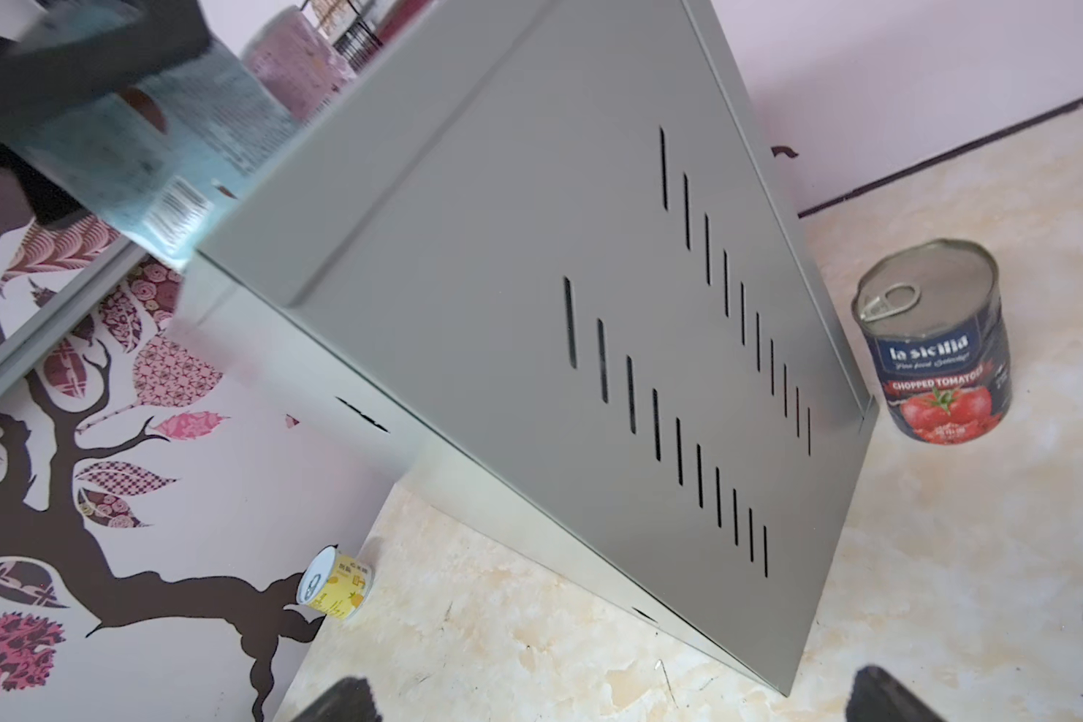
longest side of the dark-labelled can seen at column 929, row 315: 0.12 m
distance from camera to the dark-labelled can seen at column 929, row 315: 0.28 m
